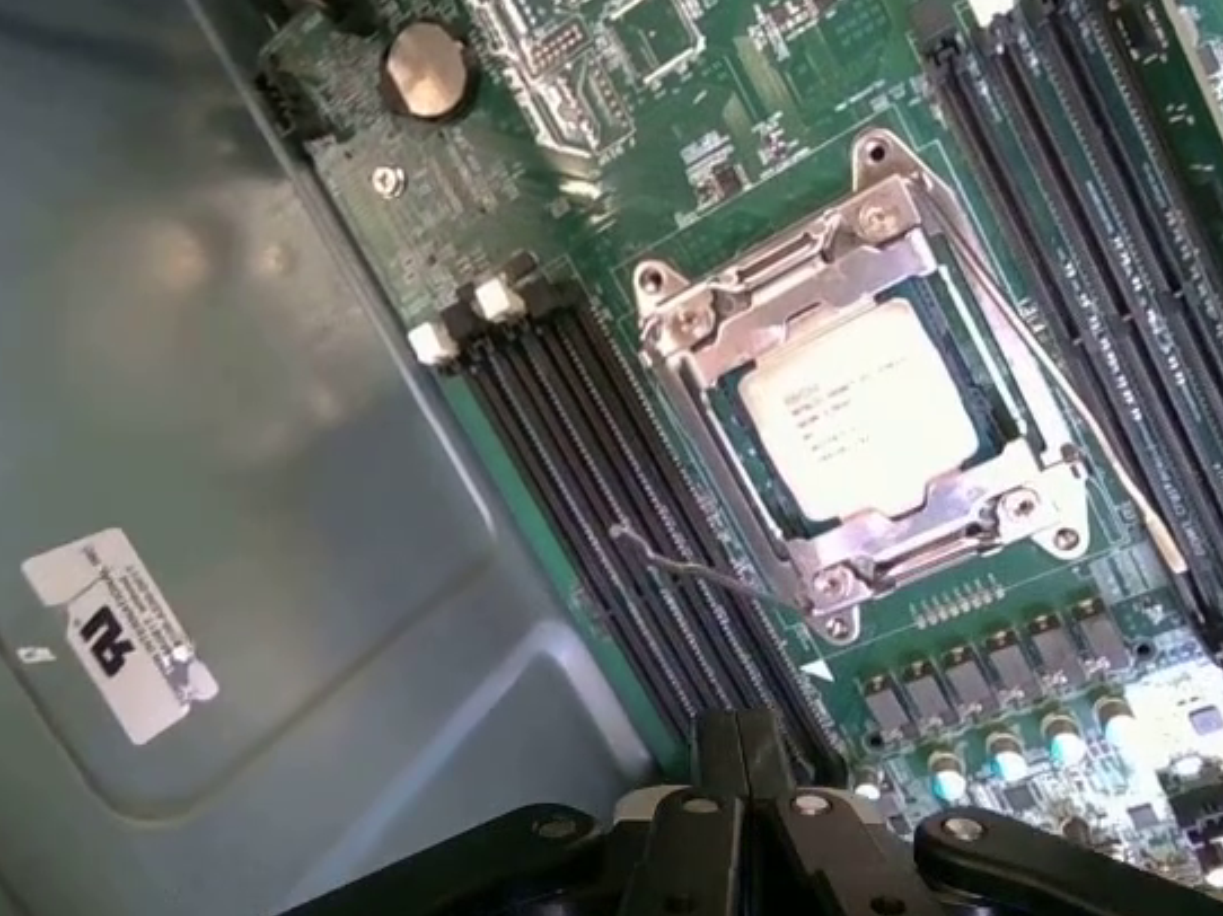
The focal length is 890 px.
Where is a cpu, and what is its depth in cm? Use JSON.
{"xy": [860, 432], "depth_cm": 19.5}
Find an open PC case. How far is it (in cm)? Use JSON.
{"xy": [220, 366], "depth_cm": 16.8}
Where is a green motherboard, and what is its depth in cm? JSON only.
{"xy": [693, 48], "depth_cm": 19.0}
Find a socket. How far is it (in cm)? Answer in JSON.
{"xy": [840, 262], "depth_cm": 18.7}
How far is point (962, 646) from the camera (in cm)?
21.1
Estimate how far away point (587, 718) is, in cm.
23.2
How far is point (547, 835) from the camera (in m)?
0.10
